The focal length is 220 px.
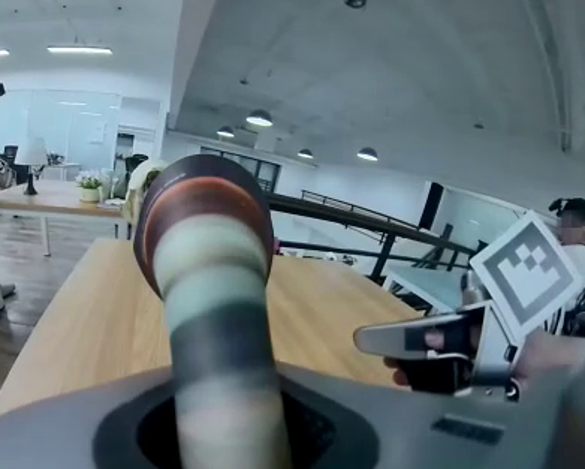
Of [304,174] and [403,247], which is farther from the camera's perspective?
[304,174]

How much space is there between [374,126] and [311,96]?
1.87 metres

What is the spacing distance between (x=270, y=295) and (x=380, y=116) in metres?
5.80

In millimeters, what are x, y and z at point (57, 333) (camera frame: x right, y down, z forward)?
(-392, 177, 230)

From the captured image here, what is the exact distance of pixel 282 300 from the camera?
2.127 ft

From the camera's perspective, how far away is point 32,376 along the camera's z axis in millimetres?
143

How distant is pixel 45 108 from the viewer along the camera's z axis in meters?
2.48

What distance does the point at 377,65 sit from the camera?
3369 mm

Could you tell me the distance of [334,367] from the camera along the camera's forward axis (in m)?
0.44

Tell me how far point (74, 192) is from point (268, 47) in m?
3.90

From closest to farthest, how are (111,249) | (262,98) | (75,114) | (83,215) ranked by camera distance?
(111,249) < (83,215) < (75,114) < (262,98)

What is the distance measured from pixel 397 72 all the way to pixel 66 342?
4.84 meters

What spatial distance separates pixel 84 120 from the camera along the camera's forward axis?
120.97 inches

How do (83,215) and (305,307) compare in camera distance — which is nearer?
(305,307)

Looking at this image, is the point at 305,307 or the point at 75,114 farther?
the point at 75,114

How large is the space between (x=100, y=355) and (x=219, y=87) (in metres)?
6.24

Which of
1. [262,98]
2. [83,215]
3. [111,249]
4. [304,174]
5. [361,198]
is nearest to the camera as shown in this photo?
[111,249]

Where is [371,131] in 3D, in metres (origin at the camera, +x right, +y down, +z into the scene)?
(2.183, -2.683, 5.886)

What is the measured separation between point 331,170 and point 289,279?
6967mm

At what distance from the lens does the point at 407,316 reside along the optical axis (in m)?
0.81

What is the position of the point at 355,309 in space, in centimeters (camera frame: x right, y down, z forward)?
(21.3, 24.1, 74.4)

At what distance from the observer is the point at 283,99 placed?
17.305 feet

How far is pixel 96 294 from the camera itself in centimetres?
36.7
